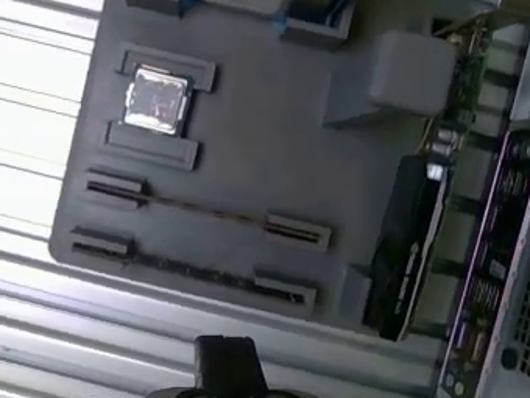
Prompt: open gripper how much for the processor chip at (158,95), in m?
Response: The processor chip at (158,95) is roughly 0.04 meters across.

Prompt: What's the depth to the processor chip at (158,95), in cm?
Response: The processor chip at (158,95) sits 36 centimeters from the camera.

